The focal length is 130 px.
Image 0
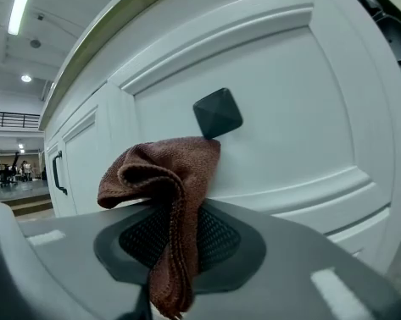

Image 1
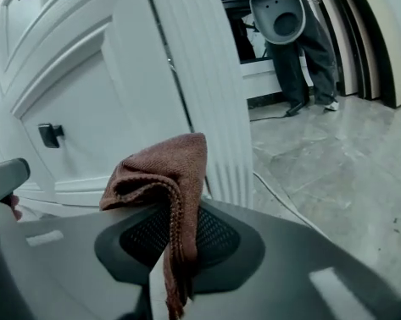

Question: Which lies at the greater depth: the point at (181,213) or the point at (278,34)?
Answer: the point at (278,34)

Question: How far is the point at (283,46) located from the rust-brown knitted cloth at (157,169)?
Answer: 1086 millimetres

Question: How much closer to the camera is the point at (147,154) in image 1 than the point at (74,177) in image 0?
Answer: 136 millimetres

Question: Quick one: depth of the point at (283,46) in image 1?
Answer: 582 millimetres

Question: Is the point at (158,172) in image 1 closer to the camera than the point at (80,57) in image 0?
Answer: yes

